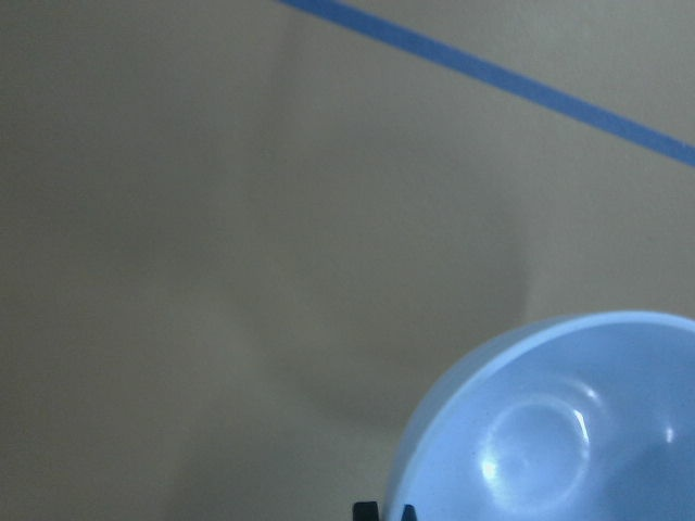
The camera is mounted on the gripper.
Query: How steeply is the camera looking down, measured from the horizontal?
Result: 82 degrees
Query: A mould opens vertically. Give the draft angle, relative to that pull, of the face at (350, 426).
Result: 90 degrees
